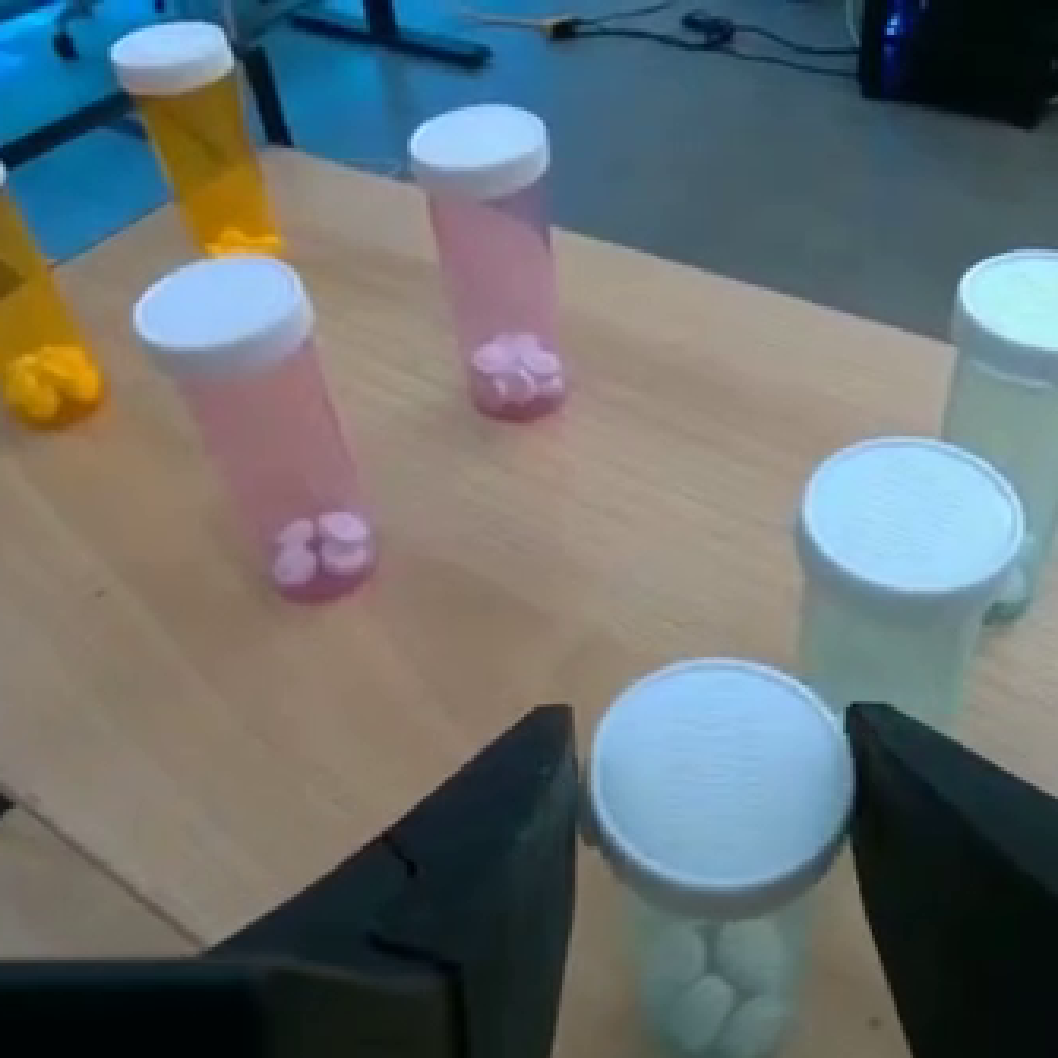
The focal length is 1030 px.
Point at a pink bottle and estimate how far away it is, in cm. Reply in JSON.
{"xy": [219, 317], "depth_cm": 15.7}
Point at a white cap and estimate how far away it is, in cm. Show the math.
Location: (718, 753)
Endpoints: (720, 661), (720, 917)
Size in the image = 917 - 661 = 256 px
Real size ≈ 2.6 cm
Distance = focal length × real size / size in the image = 1030 × 2.6 / 256 = 10.5 cm
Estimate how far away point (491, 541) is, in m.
0.206
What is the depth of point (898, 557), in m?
0.115
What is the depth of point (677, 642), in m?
0.186
